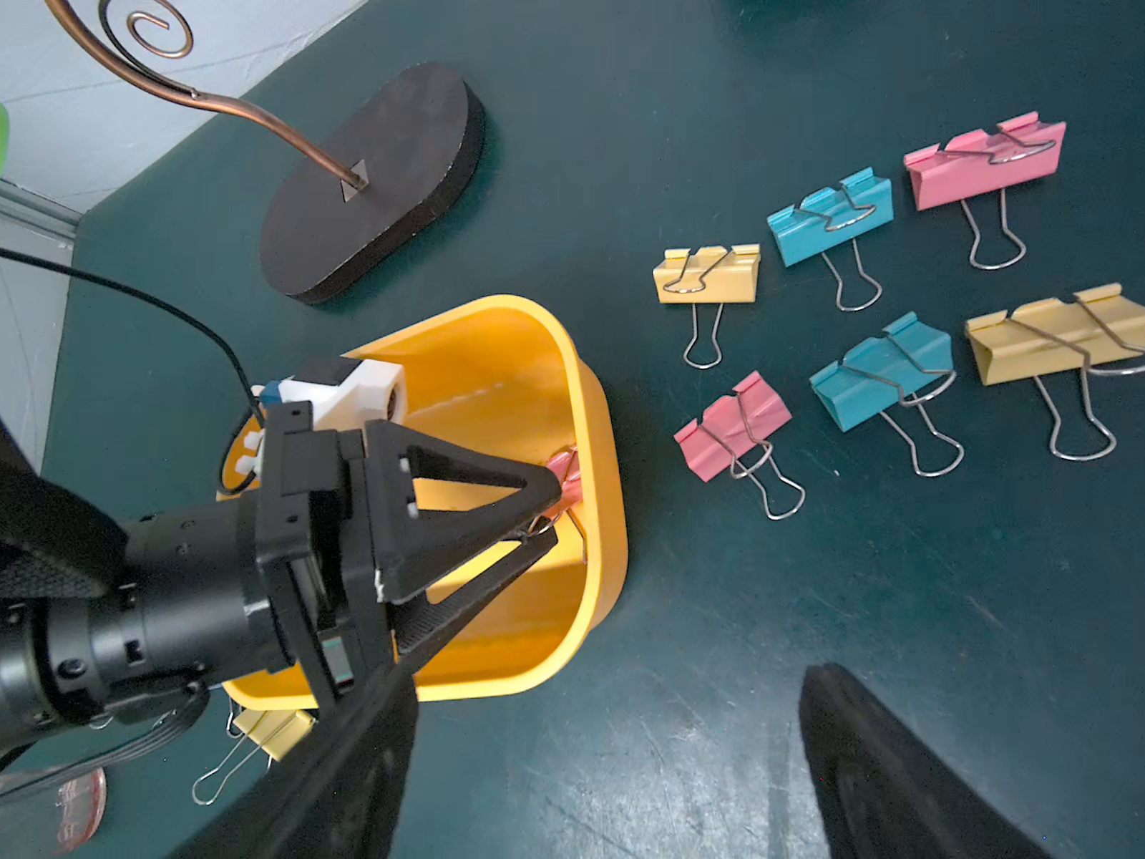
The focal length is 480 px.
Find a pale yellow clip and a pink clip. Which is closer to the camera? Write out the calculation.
Pale yellow clip: pixel (709, 275), depth ~ 25.2 cm
Pink clip: pixel (948, 177), depth ~ 21.9 cm
Comparison: 21.9 < 25.2
Closer: pink clip
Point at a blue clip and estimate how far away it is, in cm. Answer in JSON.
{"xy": [900, 362], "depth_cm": 20.7}
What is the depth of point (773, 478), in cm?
23.5
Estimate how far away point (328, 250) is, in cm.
37.7
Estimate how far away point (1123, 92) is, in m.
0.21
